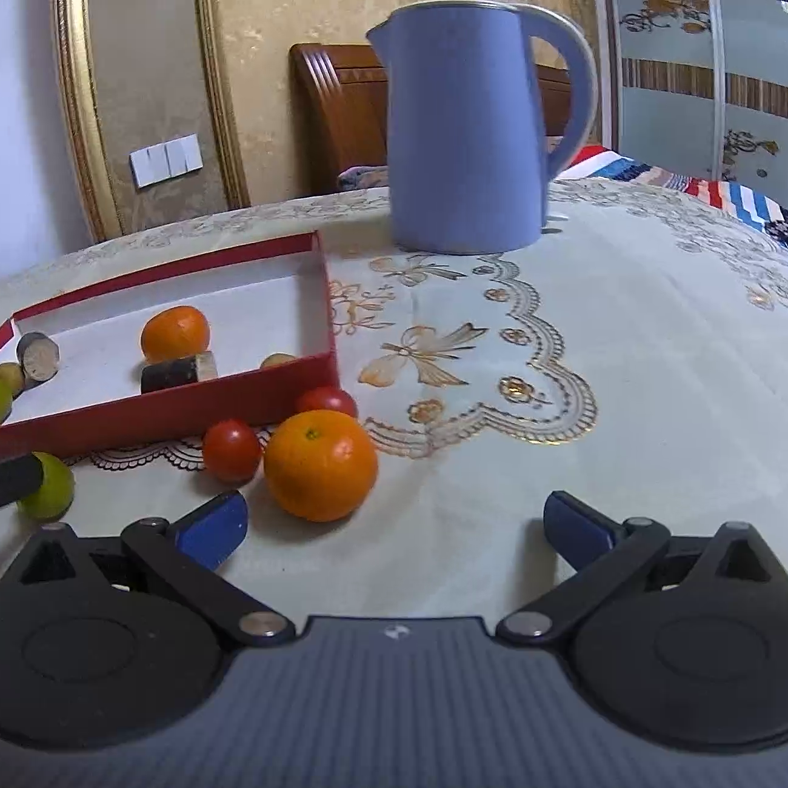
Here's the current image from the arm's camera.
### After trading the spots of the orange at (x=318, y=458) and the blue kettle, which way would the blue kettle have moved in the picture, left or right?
left

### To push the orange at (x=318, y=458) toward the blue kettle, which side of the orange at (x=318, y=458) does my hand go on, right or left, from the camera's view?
left

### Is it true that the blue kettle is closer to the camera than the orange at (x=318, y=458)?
no

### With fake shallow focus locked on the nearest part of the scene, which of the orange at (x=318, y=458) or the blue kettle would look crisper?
the orange

